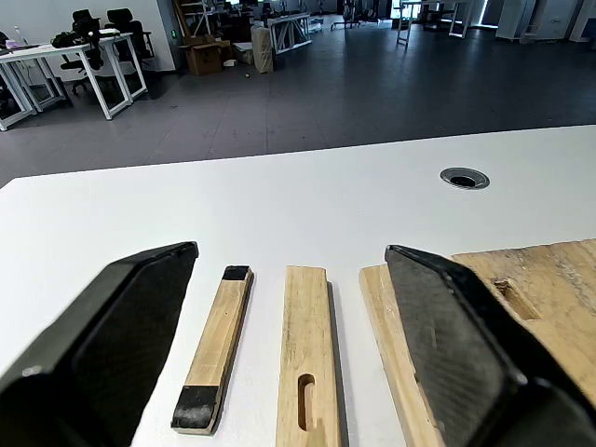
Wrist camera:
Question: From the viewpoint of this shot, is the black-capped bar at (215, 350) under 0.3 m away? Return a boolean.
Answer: True

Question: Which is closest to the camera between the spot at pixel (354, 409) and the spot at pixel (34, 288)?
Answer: The spot at pixel (354, 409).

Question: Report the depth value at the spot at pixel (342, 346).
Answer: 0.214 m.

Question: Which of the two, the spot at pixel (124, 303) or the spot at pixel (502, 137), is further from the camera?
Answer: The spot at pixel (502, 137).

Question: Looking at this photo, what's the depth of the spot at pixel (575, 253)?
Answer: 0.234 m.

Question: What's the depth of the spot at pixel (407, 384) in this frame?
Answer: 0.170 m.

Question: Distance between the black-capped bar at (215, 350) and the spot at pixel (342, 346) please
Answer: 0.094 m.

